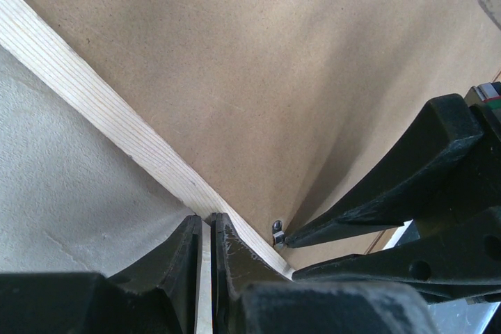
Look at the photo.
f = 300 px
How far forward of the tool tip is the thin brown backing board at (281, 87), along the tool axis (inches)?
2.5 in
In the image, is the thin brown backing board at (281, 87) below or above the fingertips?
above
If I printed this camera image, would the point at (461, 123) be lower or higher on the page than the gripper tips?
higher
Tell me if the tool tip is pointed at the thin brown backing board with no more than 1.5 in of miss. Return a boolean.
false
